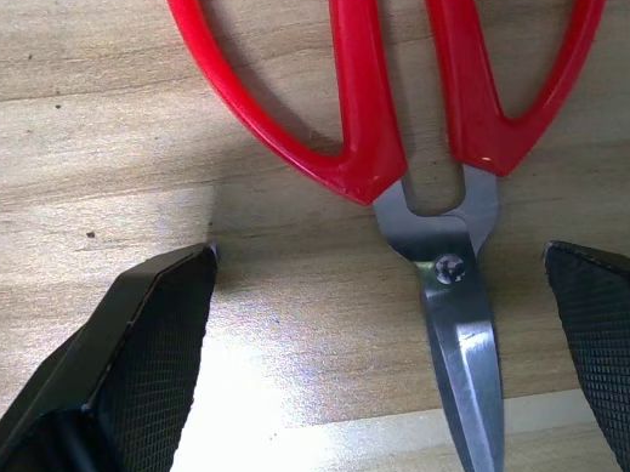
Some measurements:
the red-handled scissors @ [367, 106] z-depth (millimeters) ... 101
pixel [73, 285] observed depth (millimeters) ... 111
front-most of pixel [264, 456], pixel [169, 288] ... pixel [169, 288]
depth to pixel [191, 55] (millimeters) ... 104
Euclidean the red-handled scissors @ [367, 106]–pixel [259, 234] (millimeters) ... 37
pixel [416, 427] range from camera (millimeters) ... 117
